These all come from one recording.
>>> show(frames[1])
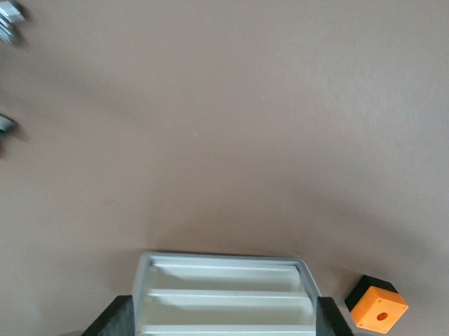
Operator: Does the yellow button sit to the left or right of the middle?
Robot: right
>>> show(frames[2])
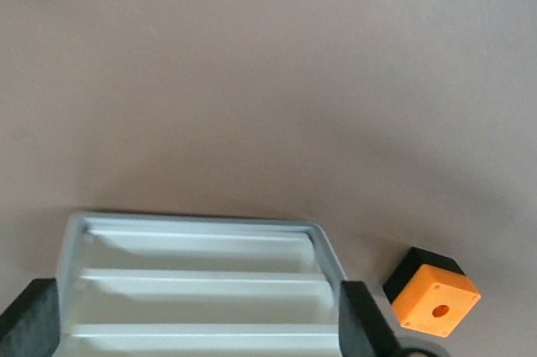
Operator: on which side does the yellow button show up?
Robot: right
